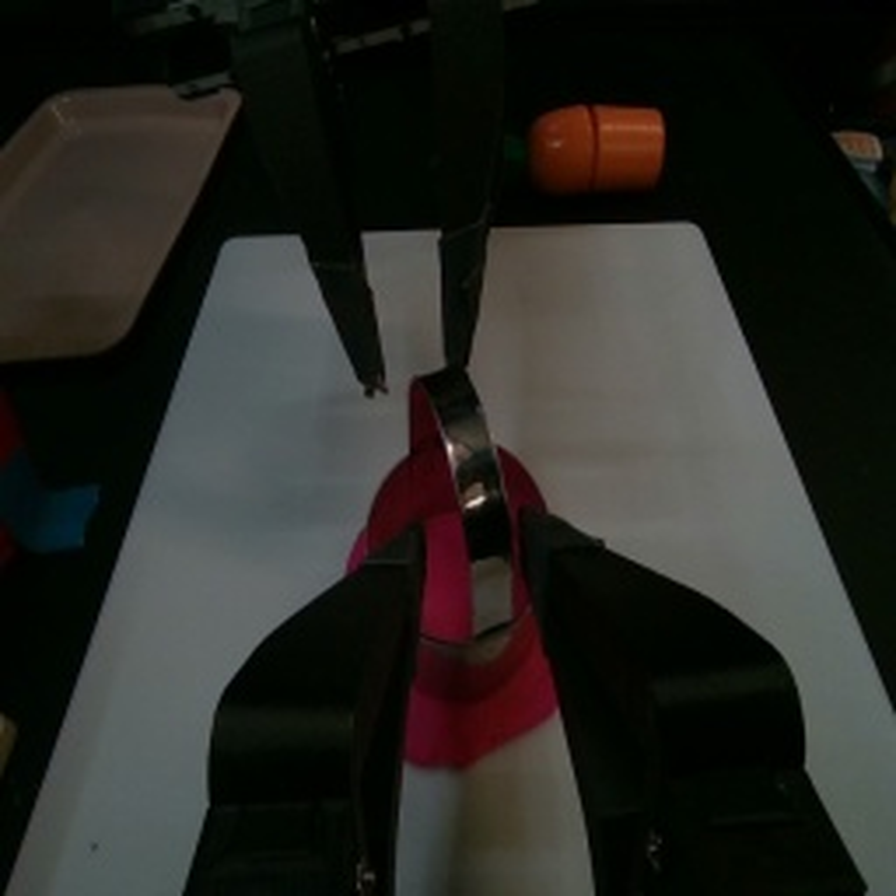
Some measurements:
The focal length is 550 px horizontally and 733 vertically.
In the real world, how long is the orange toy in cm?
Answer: around 7.2 cm
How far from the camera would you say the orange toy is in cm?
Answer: It's about 28.9 cm away.
